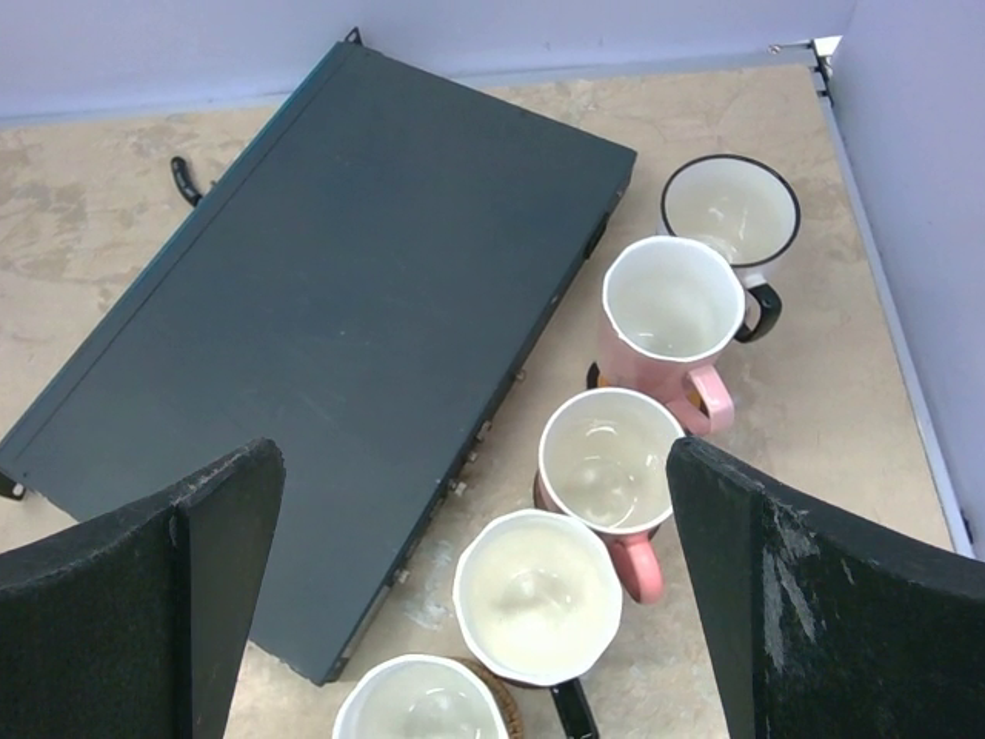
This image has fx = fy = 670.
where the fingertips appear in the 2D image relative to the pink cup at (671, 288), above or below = below
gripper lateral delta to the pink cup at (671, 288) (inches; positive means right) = 4.7
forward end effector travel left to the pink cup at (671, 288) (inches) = 8.8
